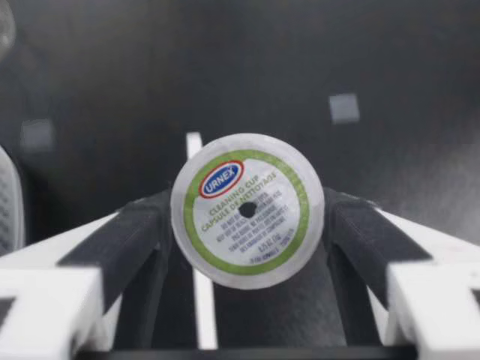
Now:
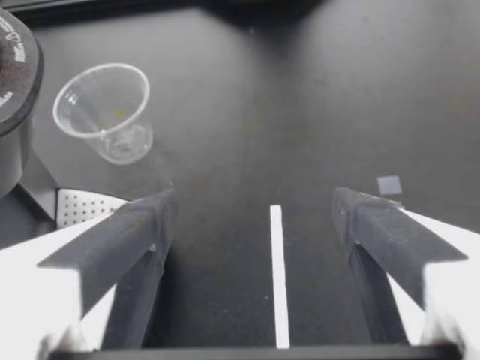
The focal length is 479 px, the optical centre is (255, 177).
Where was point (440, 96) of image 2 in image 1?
out of view
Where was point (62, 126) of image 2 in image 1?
out of view
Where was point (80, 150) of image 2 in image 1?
out of view
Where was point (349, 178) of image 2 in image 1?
[292, 95]
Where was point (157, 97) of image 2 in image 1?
out of view
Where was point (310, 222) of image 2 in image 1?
hidden
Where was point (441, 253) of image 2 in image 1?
on the gripper
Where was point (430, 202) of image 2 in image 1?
[395, 132]
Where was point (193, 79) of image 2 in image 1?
out of view
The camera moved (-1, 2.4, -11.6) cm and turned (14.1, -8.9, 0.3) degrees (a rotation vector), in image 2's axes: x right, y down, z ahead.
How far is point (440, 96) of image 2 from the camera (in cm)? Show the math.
In image 1: out of view, so can't triangulate
Depth by eye: about 47.8 cm
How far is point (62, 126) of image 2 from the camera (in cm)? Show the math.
In image 1: out of view, so can't triangulate
Depth by eye: about 43.6 cm
